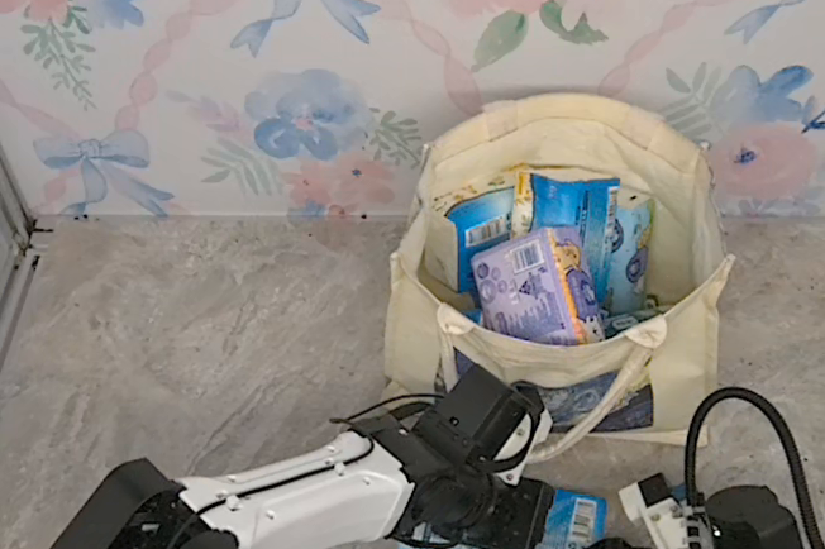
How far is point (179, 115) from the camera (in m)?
1.143
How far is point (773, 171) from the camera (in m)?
1.232
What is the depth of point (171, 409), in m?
1.064
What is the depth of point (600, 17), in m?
1.049
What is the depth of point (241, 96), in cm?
113.2
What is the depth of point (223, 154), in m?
1.193
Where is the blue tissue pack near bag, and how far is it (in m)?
(482, 222), 0.955 m
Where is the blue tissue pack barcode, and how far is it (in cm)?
(557, 205), 90.4 cm
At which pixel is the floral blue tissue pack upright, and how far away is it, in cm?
(629, 216), 96.3 cm
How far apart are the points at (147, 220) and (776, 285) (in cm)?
81.2
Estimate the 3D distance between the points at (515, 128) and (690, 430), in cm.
35.8
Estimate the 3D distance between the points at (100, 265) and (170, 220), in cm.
11.1
